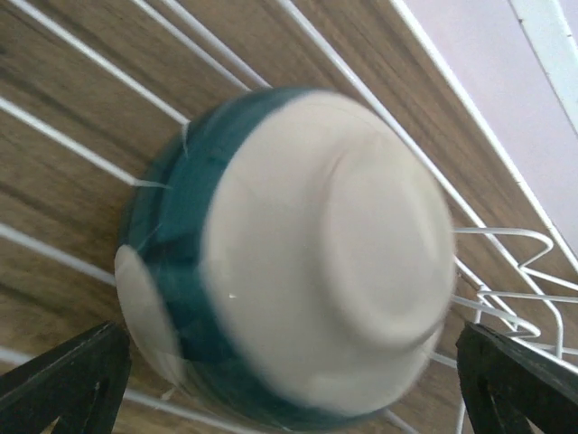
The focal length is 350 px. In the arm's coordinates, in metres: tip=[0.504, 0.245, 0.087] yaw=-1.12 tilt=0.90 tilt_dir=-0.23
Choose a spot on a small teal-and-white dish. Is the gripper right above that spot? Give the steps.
Small teal-and-white dish: at (284, 273)
Going straight down, the gripper lands at: (293, 344)
Offset right in the picture ≈ -0.018 m
Offset up in the picture ≈ 0.018 m
Picture right, in the arm's axes = (cos(yaw), sin(yaw)) = (cos(-1.12), sin(-1.12)) = (0.436, -0.900)
Picture up, in the arm's axes = (-sin(yaw), cos(yaw)) = (0.900, 0.436)
Move = offset right * picture right + offset up * picture up = -0.018 * (0.436, -0.900) + 0.018 * (0.900, 0.436) = (0.008, 0.024) m
New position = tip + move = (0.504, 0.245) + (0.008, 0.024) = (0.512, 0.269) m
Length of the move = sqrt(0.008^2 + 0.024^2) = 0.025 m
Lined up (within 0.02 m)? 0.025 >= 0.02, so no
